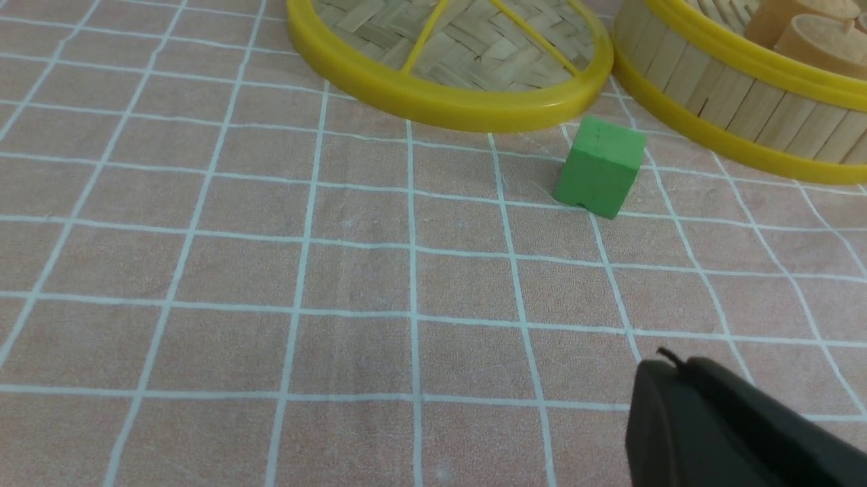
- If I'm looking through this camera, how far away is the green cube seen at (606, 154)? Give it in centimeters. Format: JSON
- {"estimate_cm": 30.3}
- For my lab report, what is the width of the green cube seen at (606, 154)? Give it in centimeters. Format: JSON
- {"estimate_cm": 3.4}
